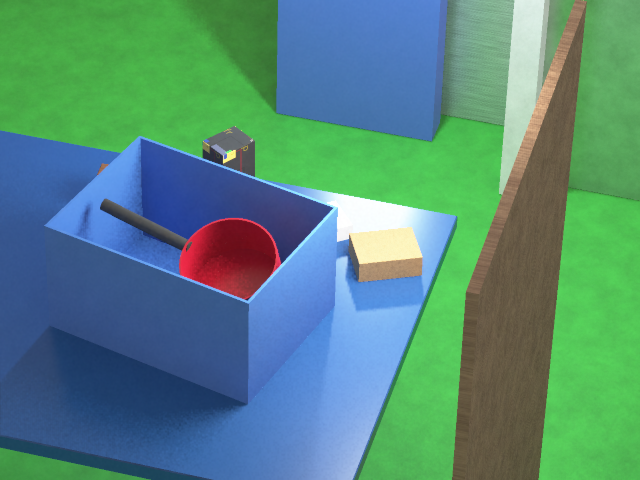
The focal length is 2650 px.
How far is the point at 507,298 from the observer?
422.7 centimetres

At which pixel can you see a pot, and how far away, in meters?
(216, 251), 4.587 meters

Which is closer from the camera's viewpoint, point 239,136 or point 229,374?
point 229,374

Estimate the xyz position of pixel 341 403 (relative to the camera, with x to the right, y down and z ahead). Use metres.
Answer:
(0.036, 0.275, 4.452)

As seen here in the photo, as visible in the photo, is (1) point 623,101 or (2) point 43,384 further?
(1) point 623,101

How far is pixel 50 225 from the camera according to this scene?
14.652 feet

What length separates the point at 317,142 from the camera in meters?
6.331

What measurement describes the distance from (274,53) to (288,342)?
7.225ft

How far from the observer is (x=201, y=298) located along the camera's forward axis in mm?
4359

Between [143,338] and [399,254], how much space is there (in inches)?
20.07

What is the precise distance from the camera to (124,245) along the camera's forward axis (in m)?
4.741

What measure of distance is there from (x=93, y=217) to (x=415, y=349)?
132.3 centimetres

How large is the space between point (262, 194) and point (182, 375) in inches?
13.75

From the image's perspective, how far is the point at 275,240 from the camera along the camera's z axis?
4.629m

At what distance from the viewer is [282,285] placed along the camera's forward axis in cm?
441.0

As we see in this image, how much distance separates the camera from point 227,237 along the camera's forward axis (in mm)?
4565

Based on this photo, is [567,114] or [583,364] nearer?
[567,114]

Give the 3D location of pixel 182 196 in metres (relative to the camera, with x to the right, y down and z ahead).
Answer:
(-0.243, -0.077, 4.687)
